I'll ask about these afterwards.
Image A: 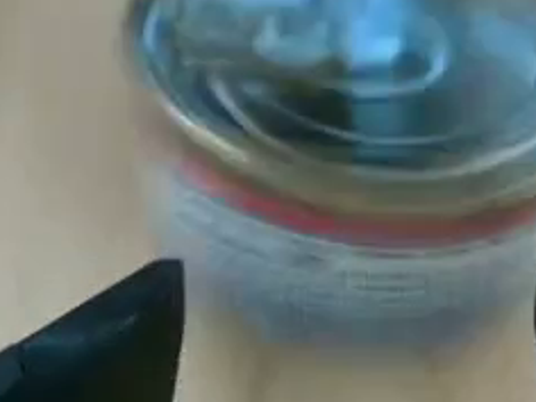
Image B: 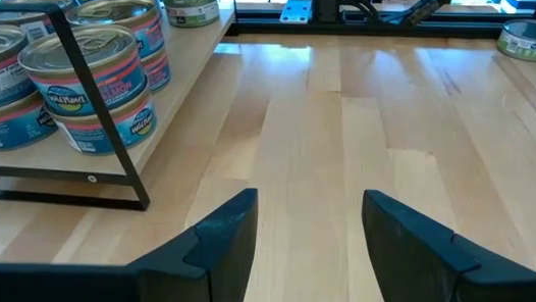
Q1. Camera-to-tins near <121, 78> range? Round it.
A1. The z-distance from the camera to the tins near <121, 78> is 26 cm.

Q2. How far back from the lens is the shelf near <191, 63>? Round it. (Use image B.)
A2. The camera's distance to the shelf near <191, 63> comes out to 42 cm.

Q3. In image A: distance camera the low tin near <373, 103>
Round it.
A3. The camera is separated from the low tin near <373, 103> by 13 cm.

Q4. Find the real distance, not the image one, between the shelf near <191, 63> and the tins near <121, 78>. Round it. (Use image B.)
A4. The actual distance between the shelf near <191, 63> and the tins near <121, 78> is close to 17 cm.

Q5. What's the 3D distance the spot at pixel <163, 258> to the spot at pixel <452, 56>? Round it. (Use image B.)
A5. The real-world distance between the spot at pixel <163, 258> and the spot at pixel <452, 56> is approximately 55 cm.

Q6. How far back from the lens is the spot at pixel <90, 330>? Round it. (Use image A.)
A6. The spot at pixel <90, 330> lies at roughly 8 cm from the camera.

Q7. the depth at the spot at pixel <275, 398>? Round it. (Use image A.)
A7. The spot at pixel <275, 398> is at a depth of 13 cm.

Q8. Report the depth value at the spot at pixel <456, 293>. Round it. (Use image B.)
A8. Looking through the camera, the spot at pixel <456, 293> is about 6 cm away.

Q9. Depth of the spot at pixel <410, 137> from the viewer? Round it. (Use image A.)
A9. The distance between the lens and the spot at pixel <410, 137> is 13 cm.

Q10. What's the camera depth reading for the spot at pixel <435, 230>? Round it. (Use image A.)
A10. From where the picture was taken, the spot at pixel <435, 230> is about 13 cm away.

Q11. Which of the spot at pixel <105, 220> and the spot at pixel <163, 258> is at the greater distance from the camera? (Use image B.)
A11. As for the spot at pixel <105, 220> and the spot at pixel <163, 258>, the farther away is the spot at pixel <105, 220>.

